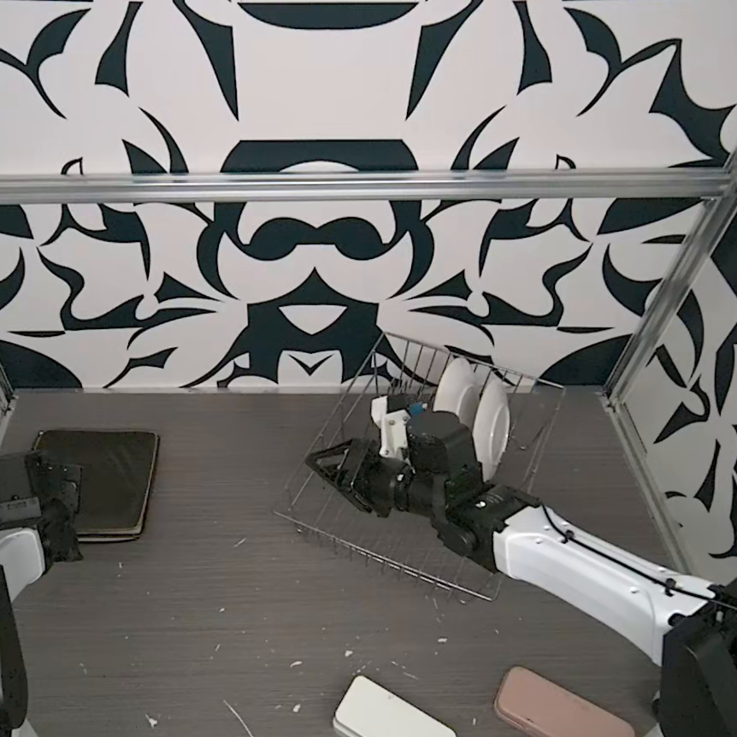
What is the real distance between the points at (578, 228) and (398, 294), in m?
0.299
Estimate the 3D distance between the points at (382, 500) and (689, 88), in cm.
71.1
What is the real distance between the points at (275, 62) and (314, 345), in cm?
48.0
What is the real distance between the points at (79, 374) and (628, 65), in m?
1.011
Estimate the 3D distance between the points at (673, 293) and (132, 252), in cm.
91.2
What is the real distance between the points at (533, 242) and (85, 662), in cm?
94.8
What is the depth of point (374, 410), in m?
0.815
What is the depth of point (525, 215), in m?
1.024
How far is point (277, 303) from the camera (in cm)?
115.0
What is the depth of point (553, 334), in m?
1.197
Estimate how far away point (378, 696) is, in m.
0.825
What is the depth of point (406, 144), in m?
0.933
